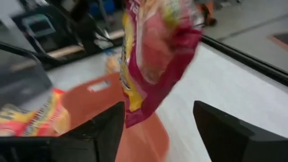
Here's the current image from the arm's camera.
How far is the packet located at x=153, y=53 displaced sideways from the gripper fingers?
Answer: Left 0.006 m.
